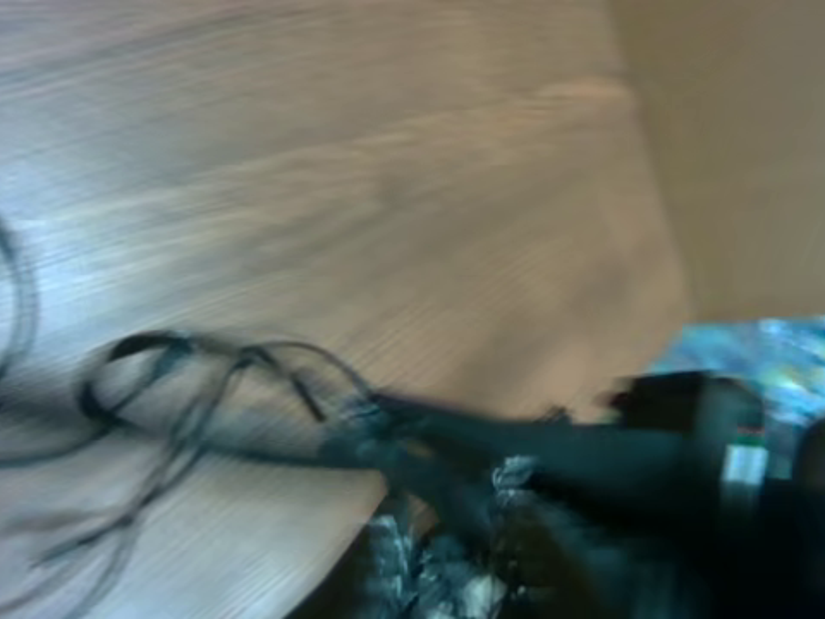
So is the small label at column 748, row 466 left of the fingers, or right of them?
Right

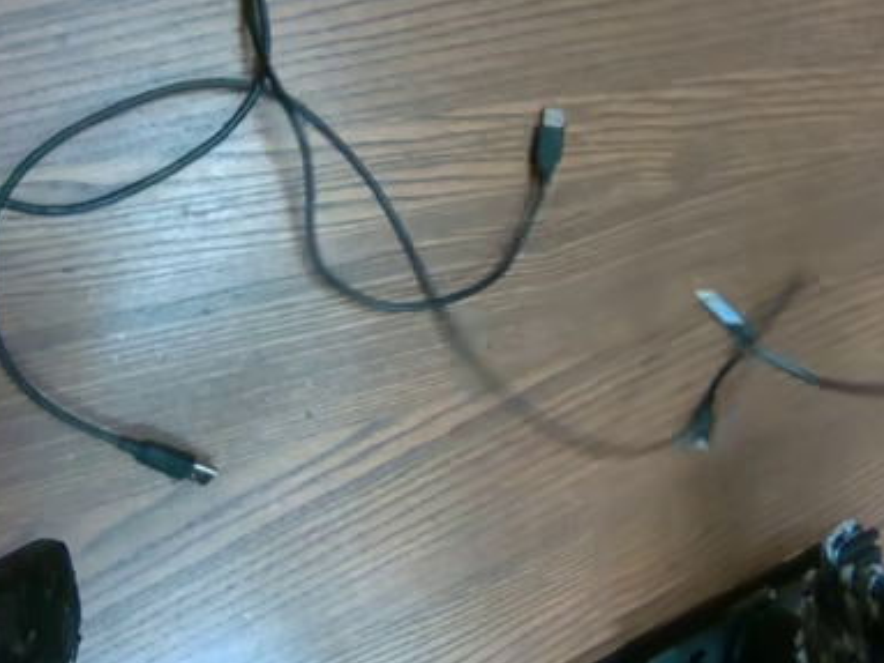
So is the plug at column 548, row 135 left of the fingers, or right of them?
Right

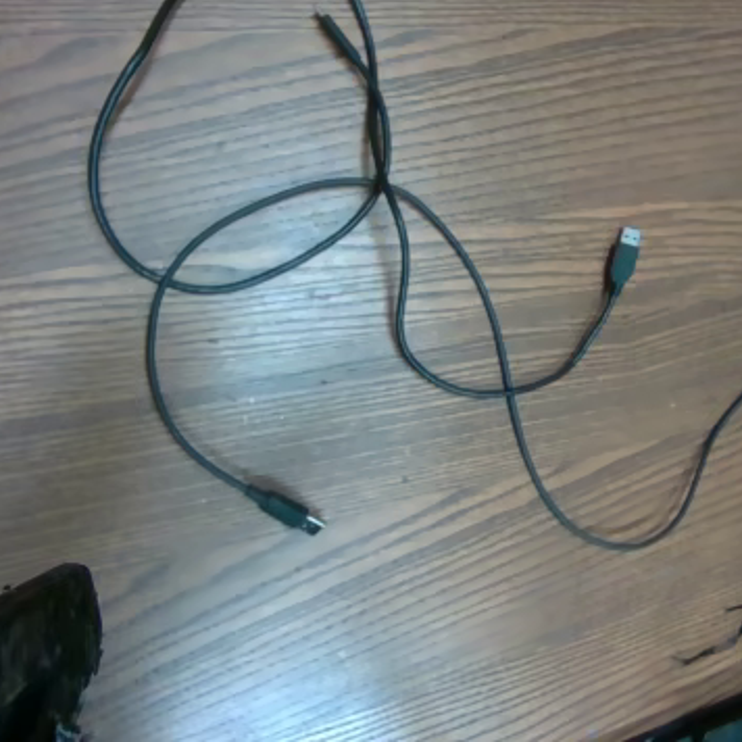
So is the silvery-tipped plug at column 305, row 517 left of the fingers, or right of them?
Left

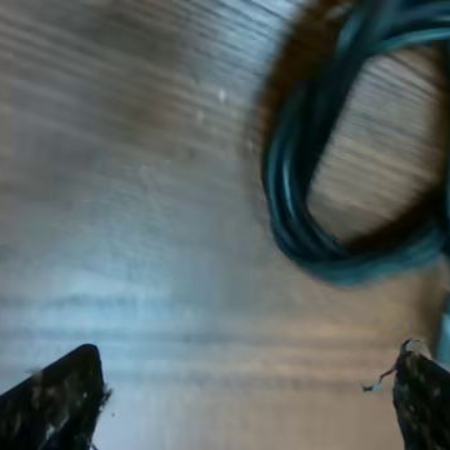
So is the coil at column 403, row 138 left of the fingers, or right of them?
Right

